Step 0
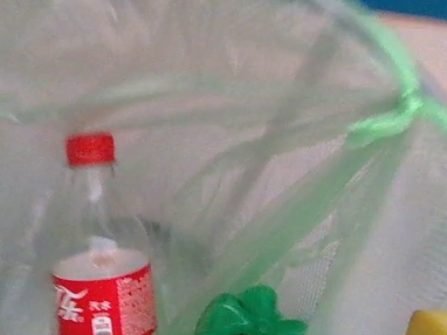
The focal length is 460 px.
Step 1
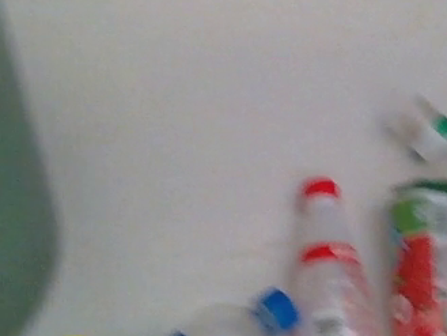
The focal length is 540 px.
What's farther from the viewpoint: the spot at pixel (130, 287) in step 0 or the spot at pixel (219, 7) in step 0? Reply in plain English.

the spot at pixel (130, 287) in step 0

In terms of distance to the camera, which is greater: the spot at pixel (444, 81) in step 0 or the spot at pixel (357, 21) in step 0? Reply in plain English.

The spot at pixel (444, 81) in step 0 is the farther one.

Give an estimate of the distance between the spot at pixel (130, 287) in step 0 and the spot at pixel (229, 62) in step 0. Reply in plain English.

0.147 m or so.

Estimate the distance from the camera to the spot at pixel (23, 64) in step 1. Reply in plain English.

0.480 m.

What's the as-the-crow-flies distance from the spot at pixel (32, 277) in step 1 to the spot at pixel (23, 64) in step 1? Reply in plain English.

Roughly 0.211 m in a straight line.

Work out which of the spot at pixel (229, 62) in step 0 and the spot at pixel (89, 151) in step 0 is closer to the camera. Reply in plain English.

The nearer one is the spot at pixel (229, 62) in step 0.

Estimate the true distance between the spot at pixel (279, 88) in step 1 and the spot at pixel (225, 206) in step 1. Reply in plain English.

I get 0.129 m.

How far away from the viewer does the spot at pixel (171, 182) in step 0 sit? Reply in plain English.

That's 0.300 m.

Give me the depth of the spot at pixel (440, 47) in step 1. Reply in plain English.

That's 0.541 m.

